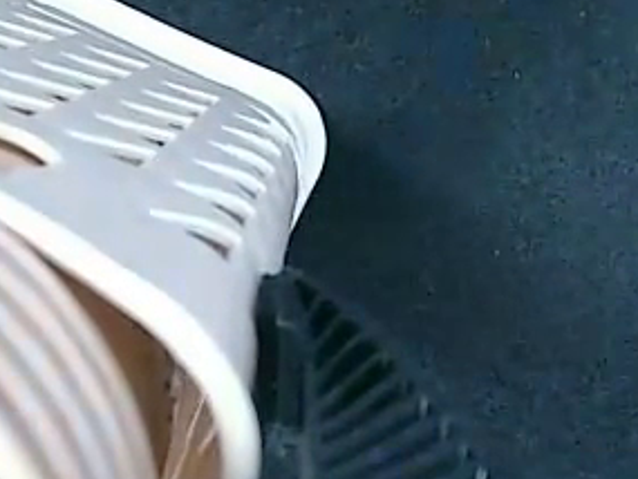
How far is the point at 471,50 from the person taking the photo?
223 millimetres

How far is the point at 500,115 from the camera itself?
228 mm

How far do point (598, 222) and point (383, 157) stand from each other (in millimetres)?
50

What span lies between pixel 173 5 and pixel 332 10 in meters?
0.04

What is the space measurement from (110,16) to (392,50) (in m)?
0.07

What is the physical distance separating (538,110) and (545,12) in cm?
2.2

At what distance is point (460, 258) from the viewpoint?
241mm

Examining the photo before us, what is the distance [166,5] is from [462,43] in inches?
2.62

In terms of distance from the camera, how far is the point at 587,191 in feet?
0.76

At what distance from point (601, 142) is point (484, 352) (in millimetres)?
57

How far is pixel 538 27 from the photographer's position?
0.721 feet

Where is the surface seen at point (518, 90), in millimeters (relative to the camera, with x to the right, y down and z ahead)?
(44, -33, 225)

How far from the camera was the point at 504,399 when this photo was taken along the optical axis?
25.3cm

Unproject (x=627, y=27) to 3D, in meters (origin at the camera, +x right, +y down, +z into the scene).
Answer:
(0.066, -0.045, 0.218)

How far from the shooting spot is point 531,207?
0.23 metres

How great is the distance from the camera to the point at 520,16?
8.63 inches

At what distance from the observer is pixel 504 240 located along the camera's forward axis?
0.784 ft

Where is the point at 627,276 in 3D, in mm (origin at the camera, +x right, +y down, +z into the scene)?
(70, 8, 240)
